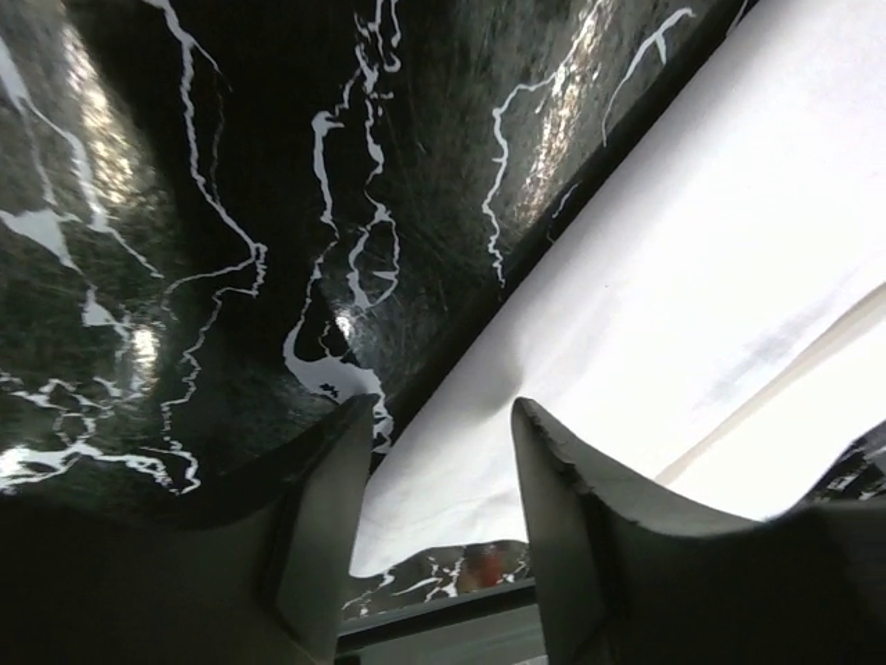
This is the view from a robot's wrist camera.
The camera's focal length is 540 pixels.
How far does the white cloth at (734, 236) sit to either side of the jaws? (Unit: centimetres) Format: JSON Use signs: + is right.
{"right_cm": 7.6}
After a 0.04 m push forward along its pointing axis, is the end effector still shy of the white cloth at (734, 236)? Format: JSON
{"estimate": false}
